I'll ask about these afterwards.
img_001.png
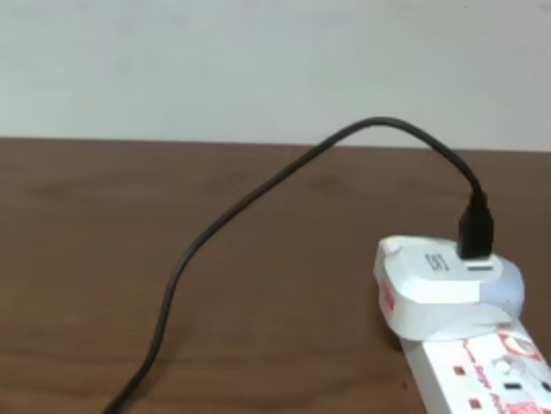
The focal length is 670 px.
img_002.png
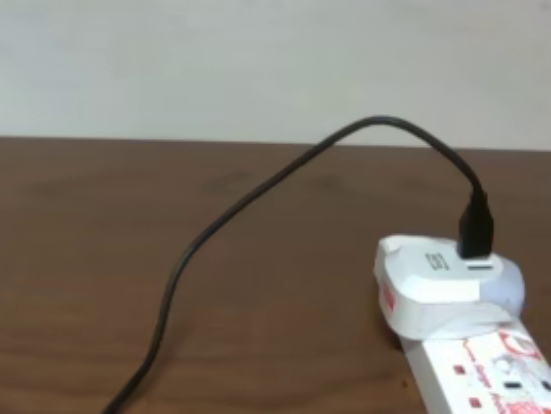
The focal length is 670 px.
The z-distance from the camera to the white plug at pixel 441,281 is 0.33 meters.
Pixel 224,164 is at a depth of 0.57 meters.
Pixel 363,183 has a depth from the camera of 0.55 meters.
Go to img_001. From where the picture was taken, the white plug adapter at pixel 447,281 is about 0.34 meters away.
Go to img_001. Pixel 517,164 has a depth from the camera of 0.61 meters.
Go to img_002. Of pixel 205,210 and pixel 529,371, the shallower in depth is pixel 529,371.
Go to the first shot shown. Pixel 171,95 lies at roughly 0.60 meters from the camera.
